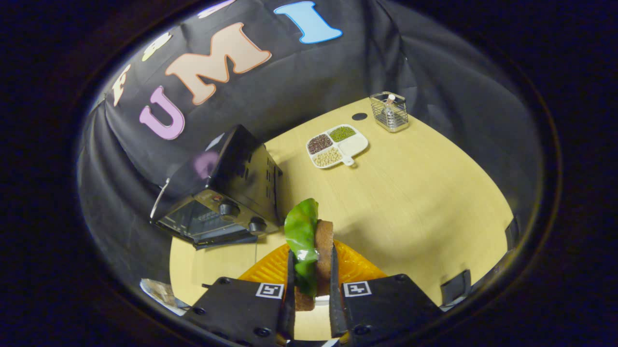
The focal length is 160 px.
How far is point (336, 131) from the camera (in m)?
0.457
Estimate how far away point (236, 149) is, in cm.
28.0
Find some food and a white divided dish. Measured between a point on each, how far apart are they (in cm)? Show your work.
Food: at (329, 157), depth ≈ 39.6 cm
White divided dish: at (350, 146), depth ≈ 39.1 cm
Difference in the image plane ≈ 6.5 cm
Depth difference = 39.6 - 39.1 = 0.5 cm
Total distance = √(difference in the image plane² + depth difference²) = √(6.5² + 0.5²) = 6.5 cm
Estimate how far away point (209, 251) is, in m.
0.354
